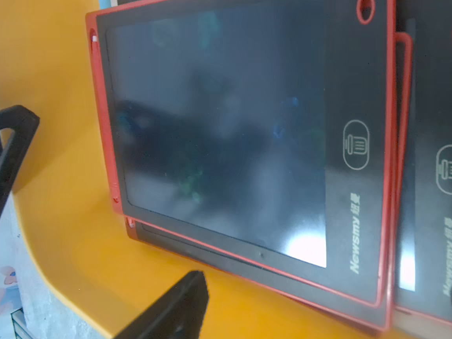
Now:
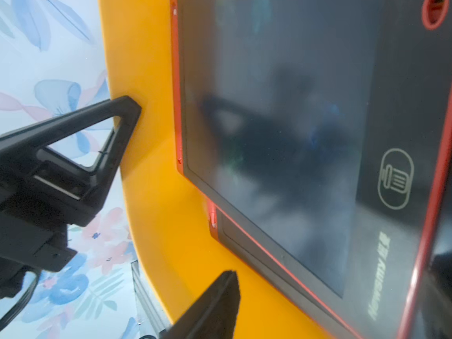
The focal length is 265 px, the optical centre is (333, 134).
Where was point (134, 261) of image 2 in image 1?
[17, 309]
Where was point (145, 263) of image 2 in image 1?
[52, 276]
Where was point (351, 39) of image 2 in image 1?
[251, 39]
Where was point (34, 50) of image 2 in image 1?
out of view
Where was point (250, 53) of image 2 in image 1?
[165, 52]
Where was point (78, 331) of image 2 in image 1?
out of view
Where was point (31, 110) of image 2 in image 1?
out of view
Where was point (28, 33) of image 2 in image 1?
out of view
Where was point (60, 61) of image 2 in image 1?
out of view
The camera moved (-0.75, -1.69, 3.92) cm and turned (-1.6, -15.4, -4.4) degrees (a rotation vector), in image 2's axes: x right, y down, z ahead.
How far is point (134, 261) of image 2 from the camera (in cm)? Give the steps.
In image 1: (17, 309)
Lens distortion: small, but non-square pixels can throw off triangulation
Depth by eye ≈ 67.0 cm
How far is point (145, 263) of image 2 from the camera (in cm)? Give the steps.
In image 1: (52, 276)
Lens distortion: small, but non-square pixels can throw off triangulation
Depth by eye ≈ 21.3 cm
